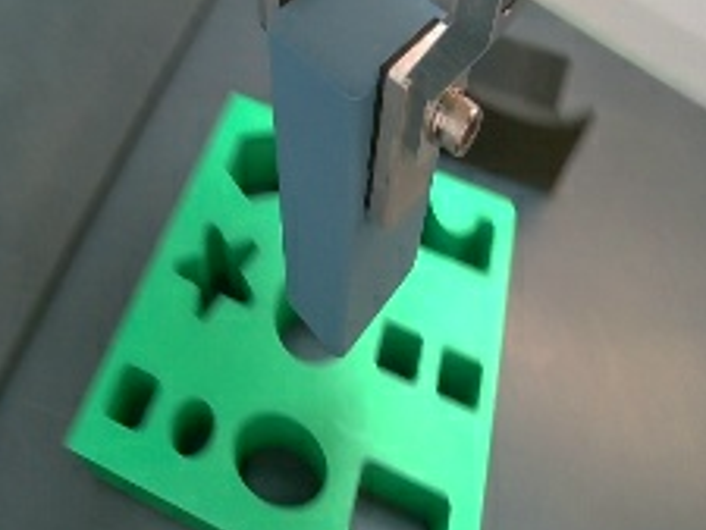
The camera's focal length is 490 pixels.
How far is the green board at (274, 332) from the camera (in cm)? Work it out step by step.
Physical size ≈ 23.0 cm
Opposite edges: (145, 271), (491, 436)
Size in the image = √((491 - 145)² + (436 - 271)²) = 383 px
Distance = focal length × physical size / size in the image = 490 × 23.0 / 383 = 29.4 cm
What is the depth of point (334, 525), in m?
0.27
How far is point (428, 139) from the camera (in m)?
0.12
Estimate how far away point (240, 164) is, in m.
0.39
